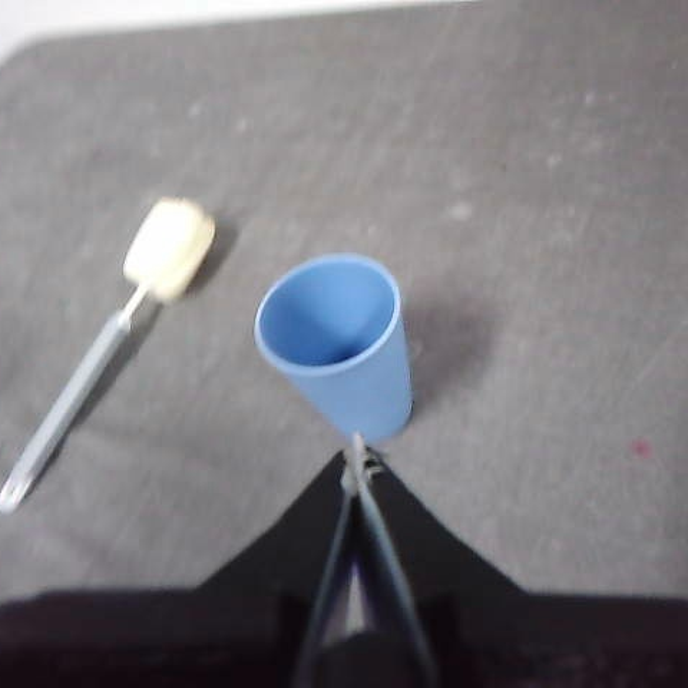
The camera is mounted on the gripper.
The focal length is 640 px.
1. Suppose the cup near (338, 346) leans over sideways onto the brush near (102, 360). Which side of the cup near (338, 346) should be propped, left or right, camera's view?
left
2. Which should a helper touch first if told to work through the objects from left to right in this photo, the brush near (102, 360) or the cup near (338, 346)?
the brush
